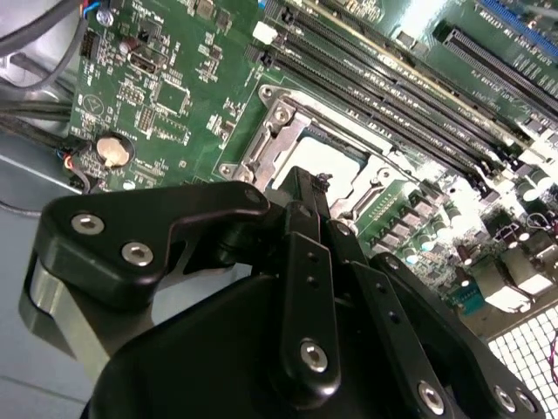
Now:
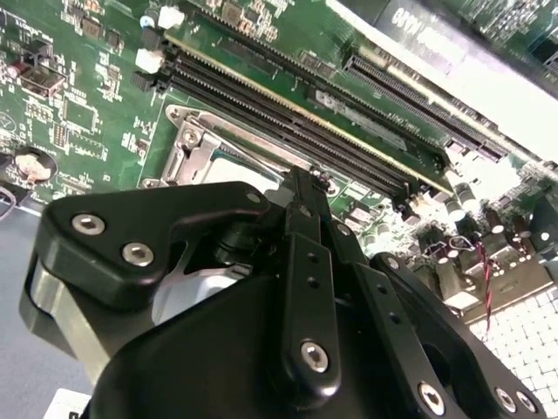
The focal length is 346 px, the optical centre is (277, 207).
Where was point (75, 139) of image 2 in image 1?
[160, 122]
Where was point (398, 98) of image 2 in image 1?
[491, 71]
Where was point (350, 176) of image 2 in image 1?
[429, 156]
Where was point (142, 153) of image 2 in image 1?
[225, 136]
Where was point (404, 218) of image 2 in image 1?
[484, 195]
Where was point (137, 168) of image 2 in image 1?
[216, 153]
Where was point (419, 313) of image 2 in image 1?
on the gripper
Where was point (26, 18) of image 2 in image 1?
[143, 0]
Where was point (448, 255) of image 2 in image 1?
[519, 238]
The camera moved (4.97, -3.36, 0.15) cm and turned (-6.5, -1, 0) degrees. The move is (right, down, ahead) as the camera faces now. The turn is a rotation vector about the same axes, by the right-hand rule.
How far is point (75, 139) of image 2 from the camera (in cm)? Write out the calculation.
Same point in image 1: (160, 122)
Lens distortion: small
Corrected for the turn = (160, 122) rotated by (6.5, 1, 0) degrees = (163, 80)
Parallax in x = 163 − 75 = 88 px
Pixels from centre = 163 − 277 = -114 px
Depth = (focal length × move right − pixels from centre × move ahead) / parallax = (346 × 4.97 − (-114) × 0.15) / 88 = (1719.62 − (-17.1)) / 88 = 1736.72 / 88 = 19.7 cm
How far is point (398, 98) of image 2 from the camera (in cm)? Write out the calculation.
Same point in image 1: (491, 71)
Lens distortion: small
Corrected for the turn = (491, 71) rotated by (6.5, 1, 0) degrees = (511, 21)
Parallax in x = 511 − 398 = 113 px
Pixels from centre = 511 − 277 = 234 px
Depth = (focal length × move right − pixels from centre × move ahead) / parallax = (346 × 4.97 − 234 × 0.15) / 113 = (1719.62 − 35.1) / 113 = 1684.52 / 113 = 14.9 cm
